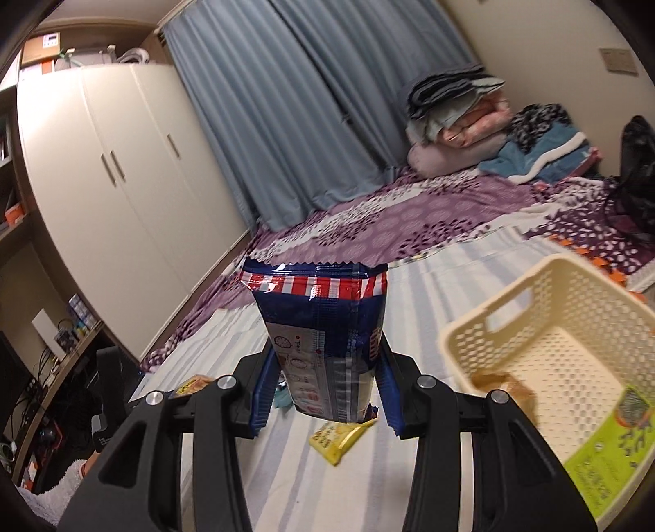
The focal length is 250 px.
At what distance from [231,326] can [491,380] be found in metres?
0.80

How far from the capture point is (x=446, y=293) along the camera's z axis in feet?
1.39

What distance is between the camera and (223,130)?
1372mm

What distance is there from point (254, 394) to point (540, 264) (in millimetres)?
292

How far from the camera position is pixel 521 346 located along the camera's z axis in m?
0.23

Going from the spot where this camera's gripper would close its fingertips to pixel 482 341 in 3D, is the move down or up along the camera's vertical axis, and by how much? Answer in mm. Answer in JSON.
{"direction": "down", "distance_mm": 38}

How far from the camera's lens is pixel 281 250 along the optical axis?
1.33 meters

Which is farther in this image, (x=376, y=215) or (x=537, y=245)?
(x=376, y=215)

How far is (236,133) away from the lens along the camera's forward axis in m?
1.40

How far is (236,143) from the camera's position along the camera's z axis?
4.693 feet

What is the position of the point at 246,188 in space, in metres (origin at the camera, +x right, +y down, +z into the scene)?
(-0.548, -0.556, 1.602)

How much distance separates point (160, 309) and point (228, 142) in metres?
1.13

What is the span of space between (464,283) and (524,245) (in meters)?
0.19

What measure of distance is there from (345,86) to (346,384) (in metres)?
1.54

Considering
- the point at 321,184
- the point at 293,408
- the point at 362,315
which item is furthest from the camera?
the point at 321,184

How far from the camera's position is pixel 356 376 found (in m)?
0.10

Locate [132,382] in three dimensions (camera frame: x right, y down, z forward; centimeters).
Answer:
(-71.9, 41.5, 65.1)

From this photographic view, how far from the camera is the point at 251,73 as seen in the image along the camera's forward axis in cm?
118.7

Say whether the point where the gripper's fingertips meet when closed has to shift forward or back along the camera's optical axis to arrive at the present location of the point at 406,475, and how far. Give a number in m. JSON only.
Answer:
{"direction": "forward", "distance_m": 0.056}

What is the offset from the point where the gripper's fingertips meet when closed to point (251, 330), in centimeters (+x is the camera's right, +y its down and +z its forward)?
(-20.8, 13.2, 52.9)

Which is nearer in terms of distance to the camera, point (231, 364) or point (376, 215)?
point (231, 364)

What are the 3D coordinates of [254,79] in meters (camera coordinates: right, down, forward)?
(-0.459, -1.201, 1.203)

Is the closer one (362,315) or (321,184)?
(362,315)

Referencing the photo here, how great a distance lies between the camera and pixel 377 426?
0.26 metres

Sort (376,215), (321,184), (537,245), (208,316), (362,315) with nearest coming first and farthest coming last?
(362,315) → (537,245) → (208,316) → (376,215) → (321,184)

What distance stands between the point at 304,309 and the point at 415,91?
126.1cm

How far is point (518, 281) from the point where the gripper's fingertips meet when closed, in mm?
212
